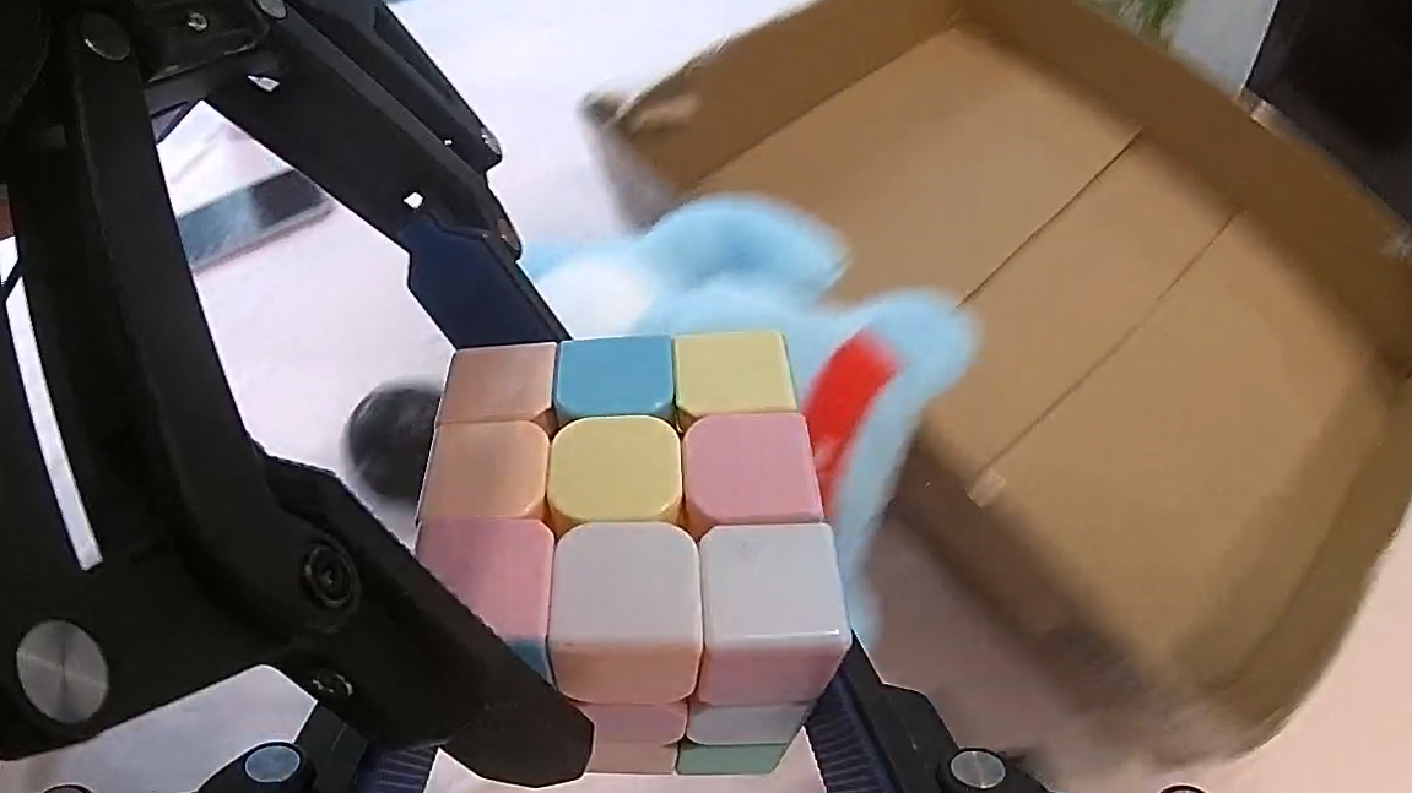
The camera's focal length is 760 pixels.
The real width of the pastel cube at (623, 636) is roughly 2 cm.
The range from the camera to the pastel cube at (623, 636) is 9 cm.
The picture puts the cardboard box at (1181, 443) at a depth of 30 cm.
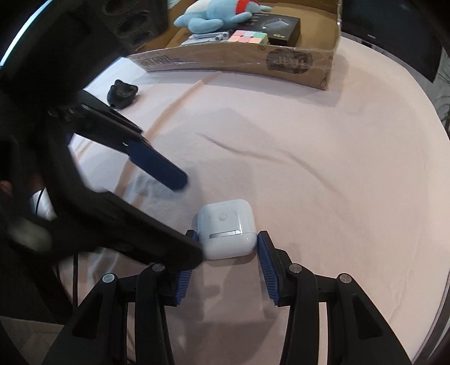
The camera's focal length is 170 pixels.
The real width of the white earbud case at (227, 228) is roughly 4 cm.
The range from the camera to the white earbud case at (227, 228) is 12 cm.
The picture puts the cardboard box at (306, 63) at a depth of 19 cm.
